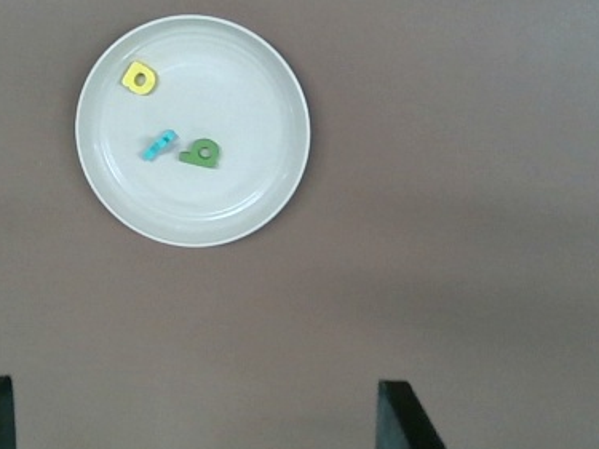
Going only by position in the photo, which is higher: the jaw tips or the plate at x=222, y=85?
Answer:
the plate at x=222, y=85
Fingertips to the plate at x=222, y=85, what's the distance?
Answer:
39.0 cm
